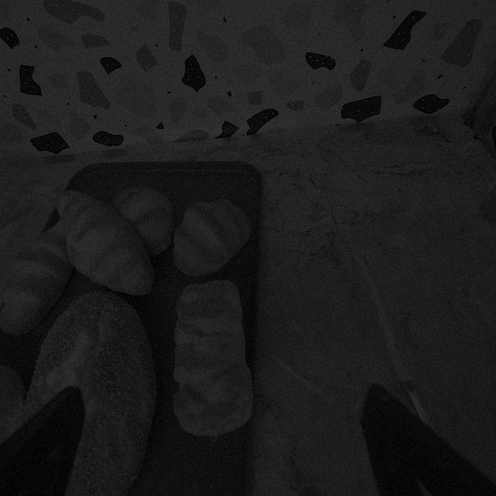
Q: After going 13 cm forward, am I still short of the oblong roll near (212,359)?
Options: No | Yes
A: No
